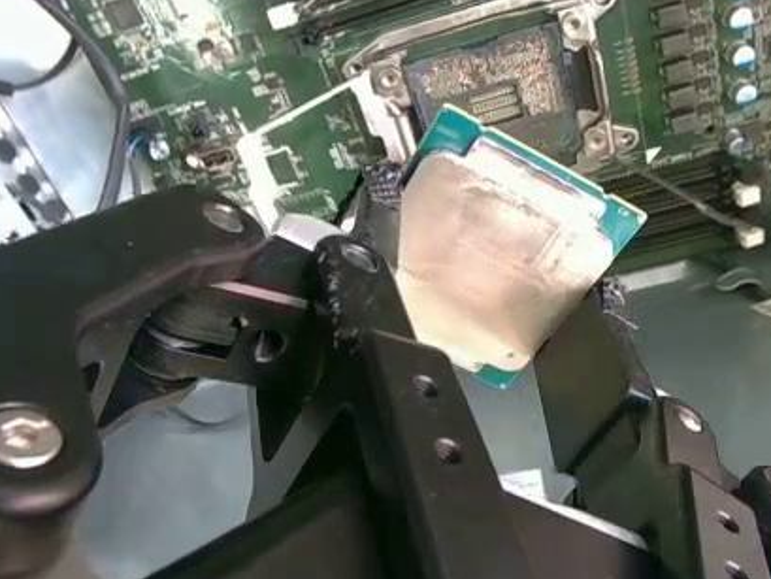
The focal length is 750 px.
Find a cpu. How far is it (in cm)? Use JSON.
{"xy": [496, 248], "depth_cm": 14.4}
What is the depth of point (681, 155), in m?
0.300
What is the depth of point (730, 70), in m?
0.280
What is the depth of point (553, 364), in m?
0.151
